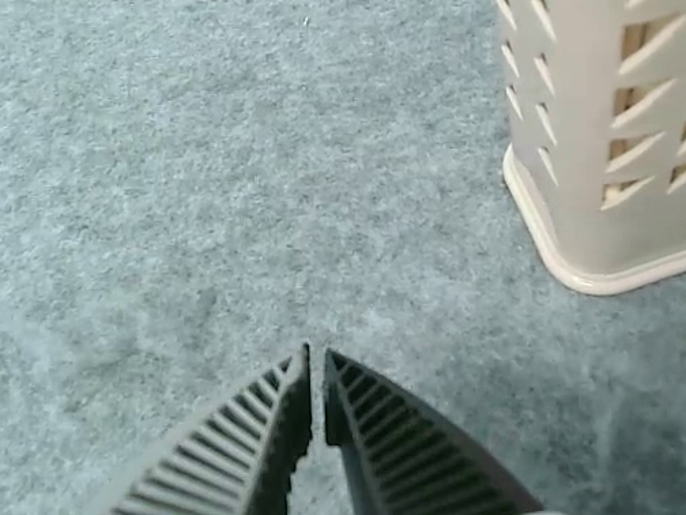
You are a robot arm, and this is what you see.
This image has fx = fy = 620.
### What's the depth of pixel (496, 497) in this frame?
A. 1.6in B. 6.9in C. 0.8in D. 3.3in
D. 3.3in

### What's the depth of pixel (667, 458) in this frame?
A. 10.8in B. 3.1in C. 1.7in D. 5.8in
D. 5.8in

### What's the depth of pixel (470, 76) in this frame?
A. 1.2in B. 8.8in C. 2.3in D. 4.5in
B. 8.8in

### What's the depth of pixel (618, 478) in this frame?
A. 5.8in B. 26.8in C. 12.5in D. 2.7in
A. 5.8in

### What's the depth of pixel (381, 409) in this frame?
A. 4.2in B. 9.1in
A. 4.2in

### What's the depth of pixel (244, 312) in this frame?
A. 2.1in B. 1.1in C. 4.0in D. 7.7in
D. 7.7in

